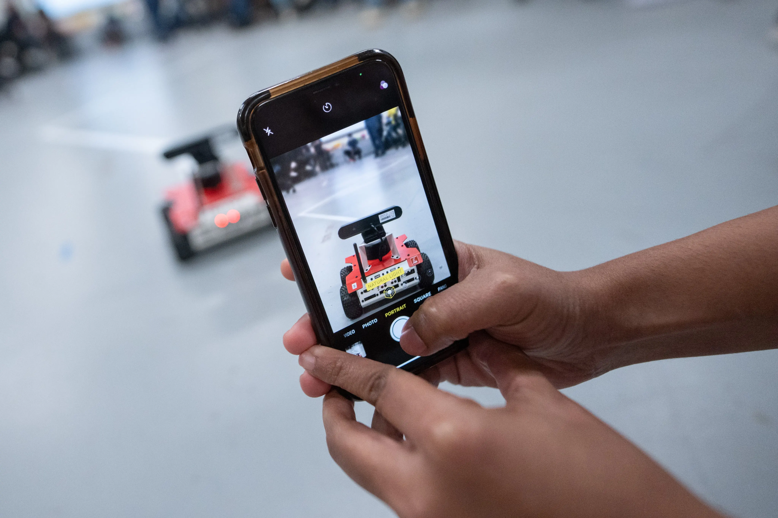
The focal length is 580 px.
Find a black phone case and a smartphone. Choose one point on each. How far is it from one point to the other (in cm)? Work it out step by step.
Black phone case: at (284, 216), depth: about 25.6 cm
Smartphone: at (354, 201), depth: about 27.6 cm
Difference in the image plane: about 3.1 cm
Depth difference = 27.6 - 25.6 = 2.0 cm
Total distance = sqrt(difference in the image plane^2 + depth difference^2) = sqrt(3.1^2 + 2.0^2) = 3.7 cm
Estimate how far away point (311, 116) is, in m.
0.257
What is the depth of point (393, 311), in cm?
27.7
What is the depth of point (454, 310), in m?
0.235
